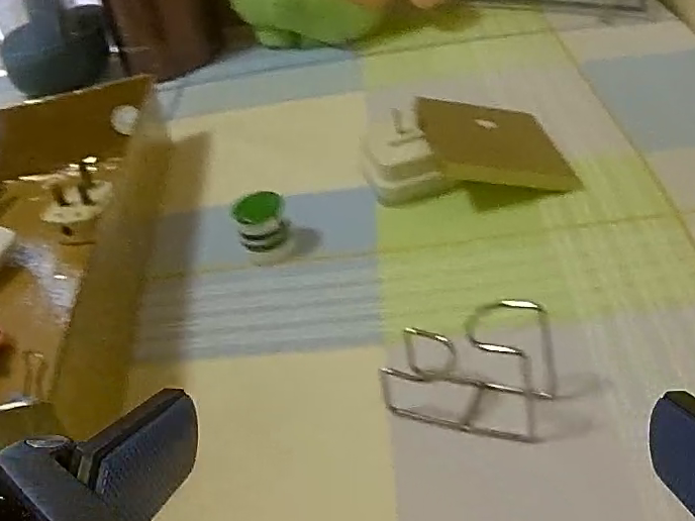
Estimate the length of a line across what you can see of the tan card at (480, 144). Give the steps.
True size ≈ 9.1 cm
Endpoints: (424, 136), (564, 156)
Size in pixels = sqrt((564 - 424)^2 + (156 - 136)^2) = 141 px
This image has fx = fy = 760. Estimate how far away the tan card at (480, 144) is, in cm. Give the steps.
Depth = focal length * true size / size in pixels = 760 * 9.1 / 141 = 49.0 cm
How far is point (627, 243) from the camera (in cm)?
40.9
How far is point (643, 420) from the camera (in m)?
0.310
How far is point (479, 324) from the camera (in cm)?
37.4
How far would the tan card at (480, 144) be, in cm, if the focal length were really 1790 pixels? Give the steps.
Depth = focal length * true size / size in pixels = 1790 * 9.1 / 141 = 115.5 cm
